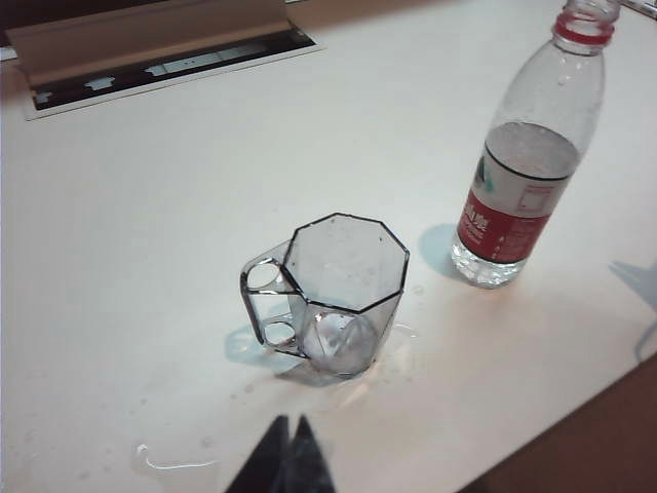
A person stands across from the camera looking straight at it. To that person, is the bottle located at (546, 117) on the right or left side of the mug? Answer in JSON.
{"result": "left"}
If y grows downward from the top of the photo, does the bottle located at (546, 117) have a smaller y than the mug? Answer in JSON.
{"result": "yes"}
Scanning the photo from the right edge inward, does the bottle located at (546, 117) show up earlier than the mug? Answer in JSON.
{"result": "yes"}
Which of the mug or the bottle located at (546, 117) sits with a smaller gap to the image's lower border? Answer in JSON.
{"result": "the mug"}
